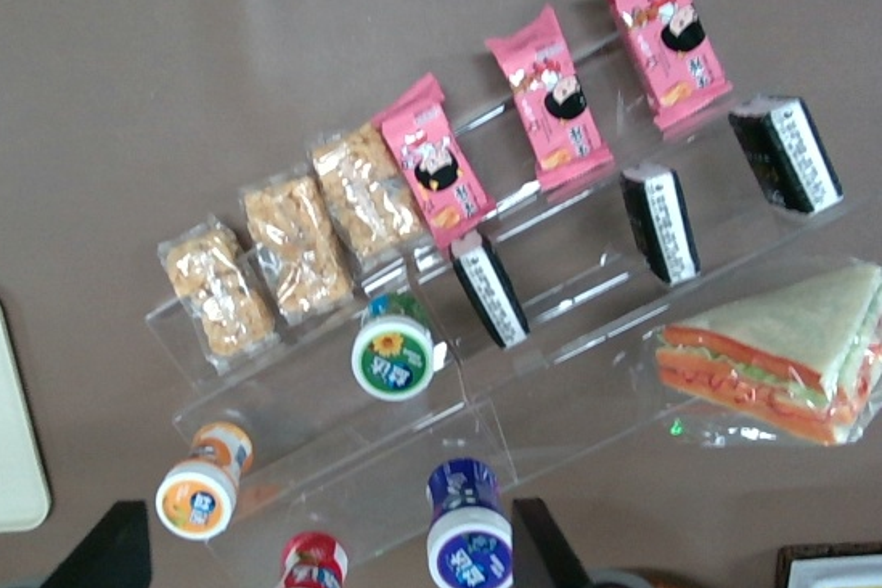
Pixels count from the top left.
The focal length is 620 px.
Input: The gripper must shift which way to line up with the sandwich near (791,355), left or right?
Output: right
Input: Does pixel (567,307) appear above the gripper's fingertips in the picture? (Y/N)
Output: Y.
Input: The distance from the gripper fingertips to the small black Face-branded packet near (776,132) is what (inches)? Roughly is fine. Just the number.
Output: 15
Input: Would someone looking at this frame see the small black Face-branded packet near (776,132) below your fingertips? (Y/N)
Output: N.
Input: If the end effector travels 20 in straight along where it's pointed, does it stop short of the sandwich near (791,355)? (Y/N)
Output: N.
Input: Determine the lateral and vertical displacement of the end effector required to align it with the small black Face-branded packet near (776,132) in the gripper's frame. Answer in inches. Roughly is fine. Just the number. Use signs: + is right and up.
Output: (10, 5)
